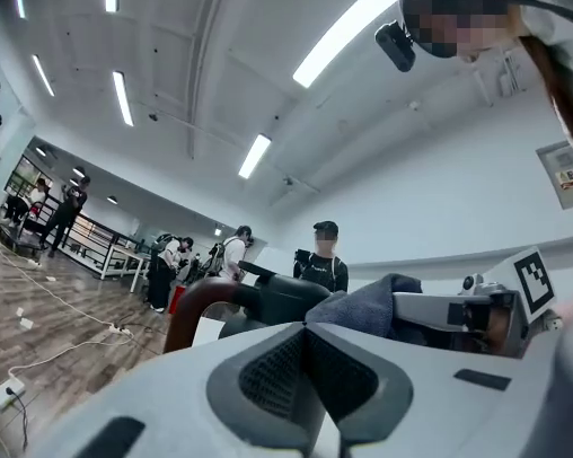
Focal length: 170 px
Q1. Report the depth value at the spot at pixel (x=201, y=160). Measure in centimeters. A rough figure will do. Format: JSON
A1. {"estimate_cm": 419}

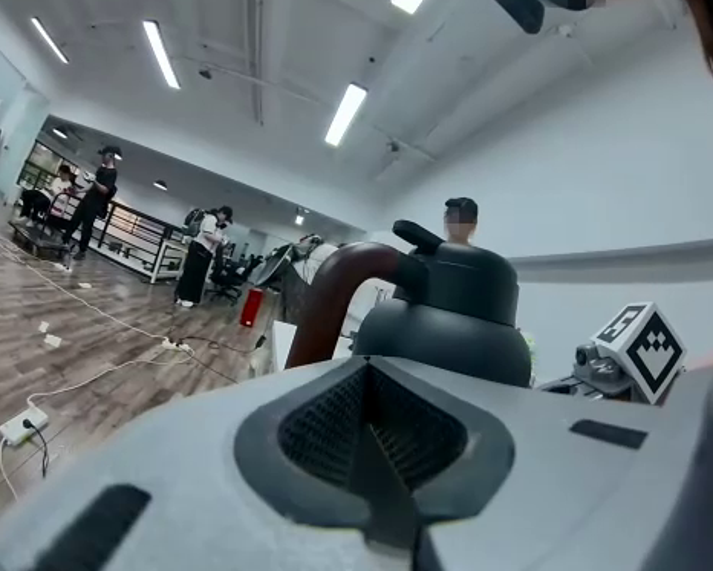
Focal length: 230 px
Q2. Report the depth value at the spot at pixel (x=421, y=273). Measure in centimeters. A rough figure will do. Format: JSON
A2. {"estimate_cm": 15}

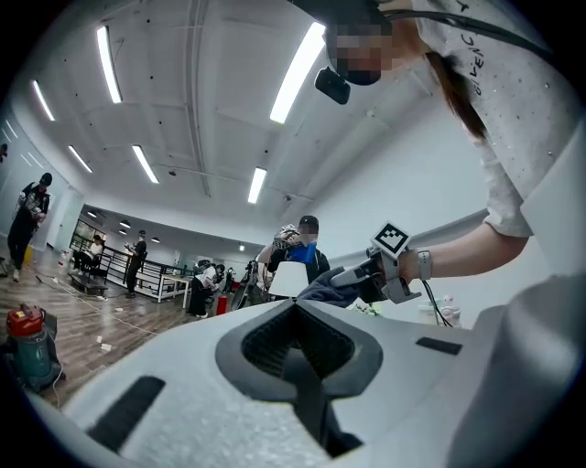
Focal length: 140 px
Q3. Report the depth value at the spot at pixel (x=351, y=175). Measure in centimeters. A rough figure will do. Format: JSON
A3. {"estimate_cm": 243}

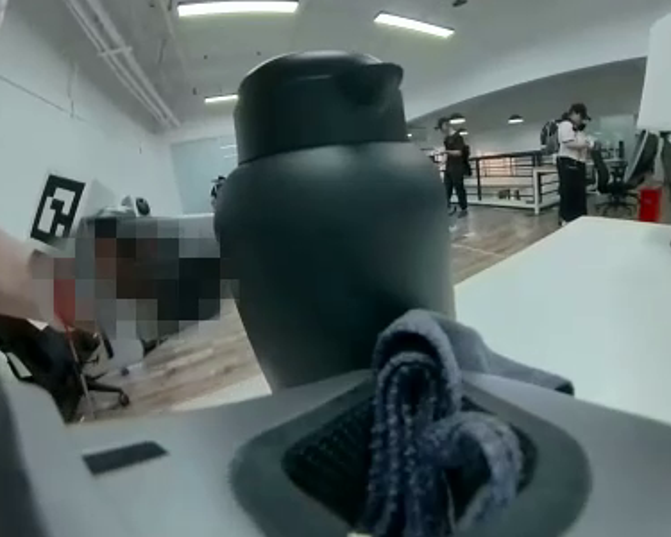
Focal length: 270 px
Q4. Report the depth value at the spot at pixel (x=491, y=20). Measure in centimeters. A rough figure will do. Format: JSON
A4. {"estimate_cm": 294}

